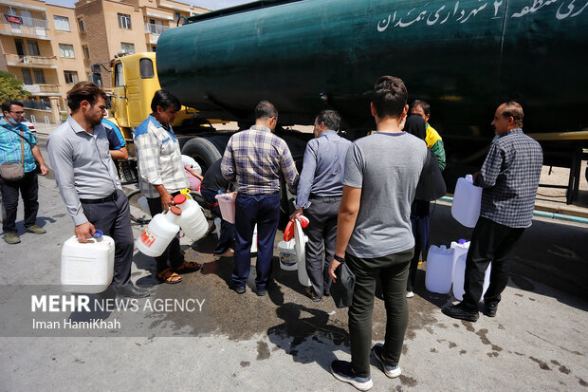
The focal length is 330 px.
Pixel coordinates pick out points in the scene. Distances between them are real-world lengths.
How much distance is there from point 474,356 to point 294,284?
1.72 meters

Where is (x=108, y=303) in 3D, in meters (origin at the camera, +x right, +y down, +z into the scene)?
(-1.73, 1.00, 3.04)

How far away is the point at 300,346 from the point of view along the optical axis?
2.52m

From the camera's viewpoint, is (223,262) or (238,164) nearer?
(238,164)

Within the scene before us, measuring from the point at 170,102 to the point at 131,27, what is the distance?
120 ft

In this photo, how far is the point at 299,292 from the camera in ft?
10.8

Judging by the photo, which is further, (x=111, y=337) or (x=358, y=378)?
(x=111, y=337)

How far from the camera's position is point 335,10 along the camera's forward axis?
3682mm

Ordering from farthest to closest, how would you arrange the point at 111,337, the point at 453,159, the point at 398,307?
the point at 453,159, the point at 111,337, the point at 398,307

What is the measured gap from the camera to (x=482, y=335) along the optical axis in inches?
104

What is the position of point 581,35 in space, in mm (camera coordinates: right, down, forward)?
(2243, -1249, 2547)

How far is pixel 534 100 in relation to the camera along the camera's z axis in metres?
2.91

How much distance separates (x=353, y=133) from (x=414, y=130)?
4.68 ft

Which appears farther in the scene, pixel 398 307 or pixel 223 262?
pixel 223 262

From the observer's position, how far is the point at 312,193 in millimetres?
2967

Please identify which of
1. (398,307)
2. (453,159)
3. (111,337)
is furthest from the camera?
(453,159)

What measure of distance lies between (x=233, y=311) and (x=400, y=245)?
1.76 meters

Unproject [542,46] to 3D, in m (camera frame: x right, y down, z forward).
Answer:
(2.07, -1.24, 2.72)

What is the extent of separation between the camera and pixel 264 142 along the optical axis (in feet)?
9.40

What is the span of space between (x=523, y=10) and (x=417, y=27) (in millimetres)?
844

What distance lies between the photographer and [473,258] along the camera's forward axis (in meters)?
2.76

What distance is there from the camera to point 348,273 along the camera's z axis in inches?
74.2

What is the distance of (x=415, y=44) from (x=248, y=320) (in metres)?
3.05
